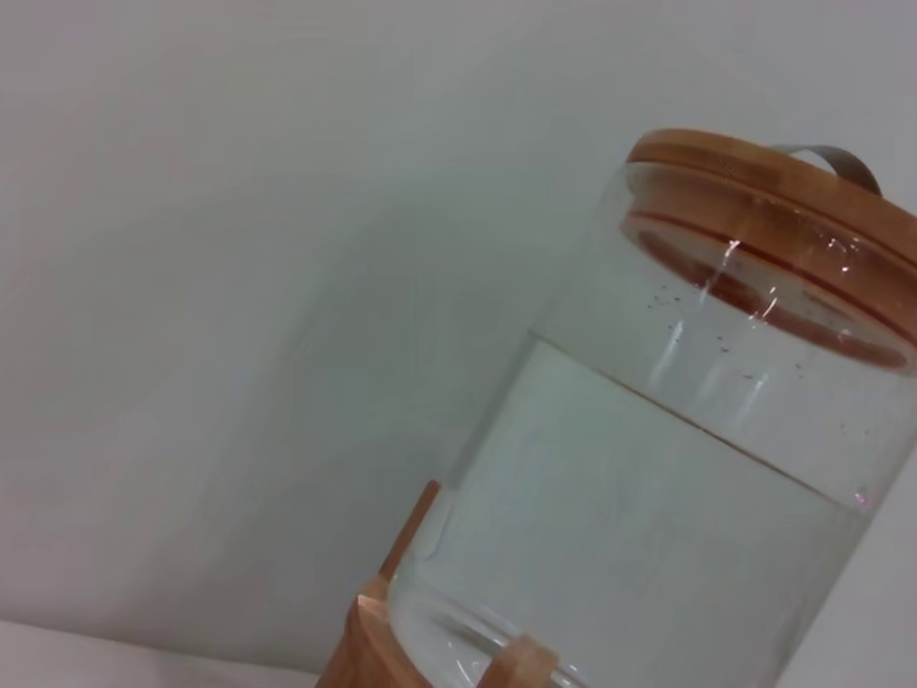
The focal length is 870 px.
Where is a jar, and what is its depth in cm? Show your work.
Location: (674, 475)
Endpoints: (515, 377), (839, 573)
Size in the image = √((839 − 515)² + (573 − 377)²) = 379 px
Actual size ≈ 12.9 cm
Depth = focal length × actual size ÷ size in the image = 870 × 12.9 ÷ 379 = 29.6 cm
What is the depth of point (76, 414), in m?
0.386
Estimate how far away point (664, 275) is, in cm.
30.0
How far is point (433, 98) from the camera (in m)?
0.407
